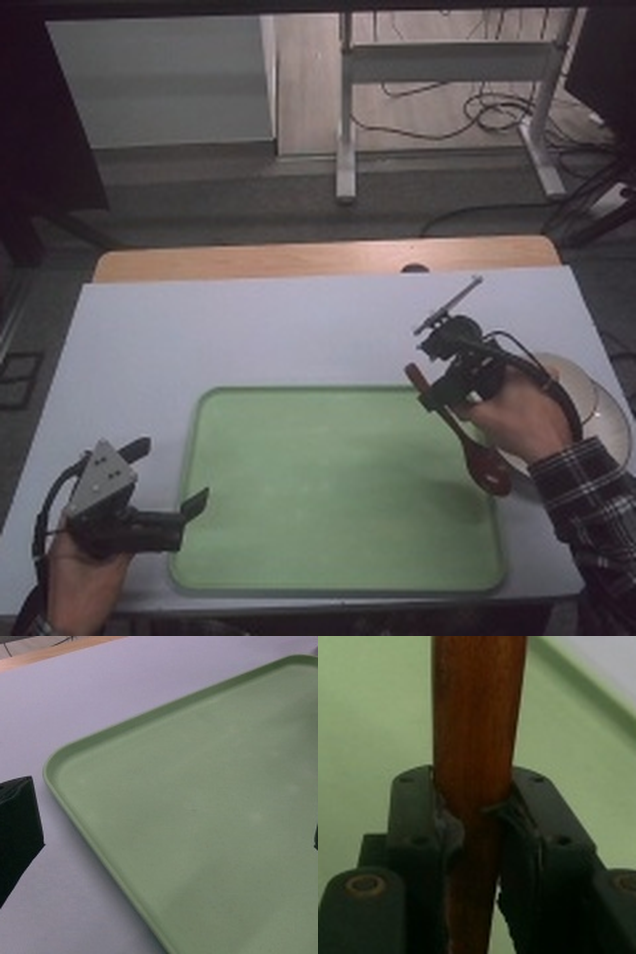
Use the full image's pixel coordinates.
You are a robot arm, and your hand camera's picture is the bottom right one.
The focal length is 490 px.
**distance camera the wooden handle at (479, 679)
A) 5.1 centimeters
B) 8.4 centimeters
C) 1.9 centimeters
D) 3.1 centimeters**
B

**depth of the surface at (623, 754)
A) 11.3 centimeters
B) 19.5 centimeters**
B

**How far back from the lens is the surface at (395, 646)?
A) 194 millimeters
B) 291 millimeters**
A

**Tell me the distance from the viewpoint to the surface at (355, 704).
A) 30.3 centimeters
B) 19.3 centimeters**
B

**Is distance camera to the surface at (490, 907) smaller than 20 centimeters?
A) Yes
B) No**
A

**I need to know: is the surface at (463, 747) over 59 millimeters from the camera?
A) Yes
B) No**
A

